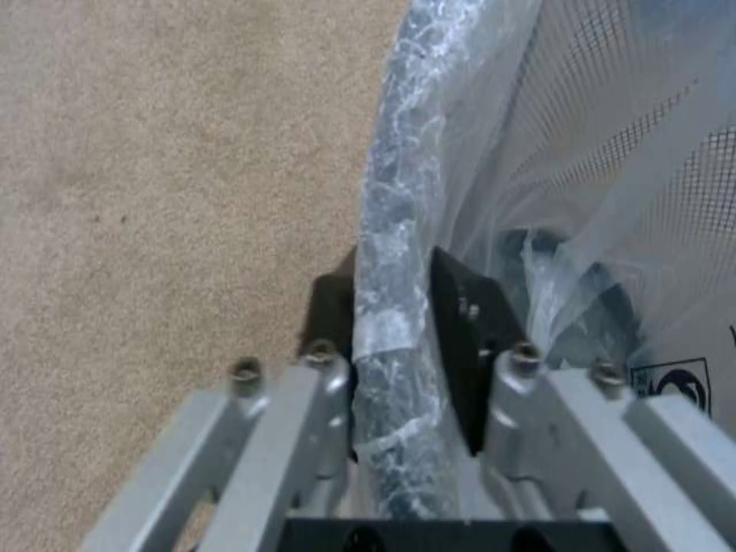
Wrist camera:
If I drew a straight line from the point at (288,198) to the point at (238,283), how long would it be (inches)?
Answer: About 3.0 in.
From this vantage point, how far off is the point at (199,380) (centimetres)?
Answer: About 32.1 cm.
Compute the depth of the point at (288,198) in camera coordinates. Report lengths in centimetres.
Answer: About 35.9 cm.
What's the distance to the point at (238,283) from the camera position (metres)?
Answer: About 0.341 m.
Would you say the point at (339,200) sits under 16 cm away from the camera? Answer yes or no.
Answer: No.
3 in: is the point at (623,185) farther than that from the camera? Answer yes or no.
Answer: Yes.
